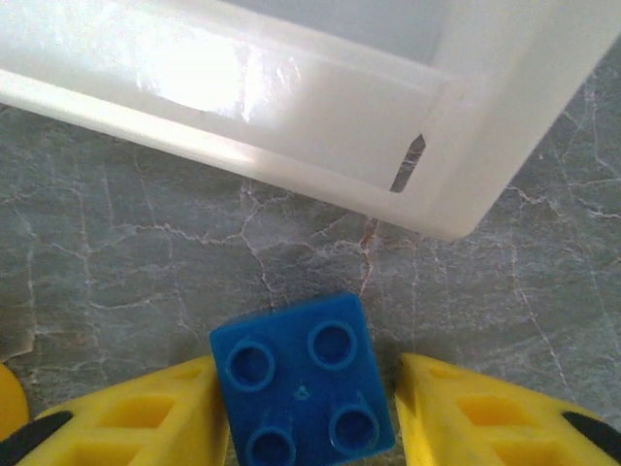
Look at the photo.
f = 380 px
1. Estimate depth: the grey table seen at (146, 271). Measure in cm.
9.6
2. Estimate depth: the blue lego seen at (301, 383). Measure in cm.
7.3
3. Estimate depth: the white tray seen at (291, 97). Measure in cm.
6.0
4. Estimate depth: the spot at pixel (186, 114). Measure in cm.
6.4
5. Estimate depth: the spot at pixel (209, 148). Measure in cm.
6.8
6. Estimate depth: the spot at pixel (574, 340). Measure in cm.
9.6
